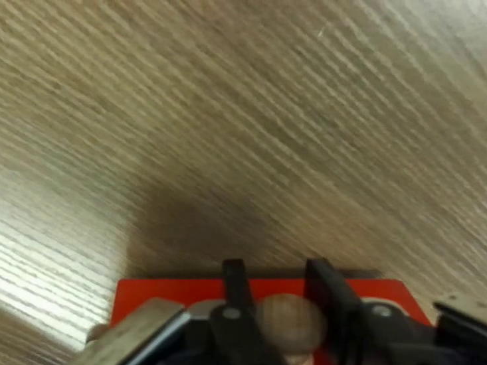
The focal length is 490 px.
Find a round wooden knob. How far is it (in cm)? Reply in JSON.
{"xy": [290, 324], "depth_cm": 14.5}
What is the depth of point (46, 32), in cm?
15.9
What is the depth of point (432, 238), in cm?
20.1
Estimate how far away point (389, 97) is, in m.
0.171
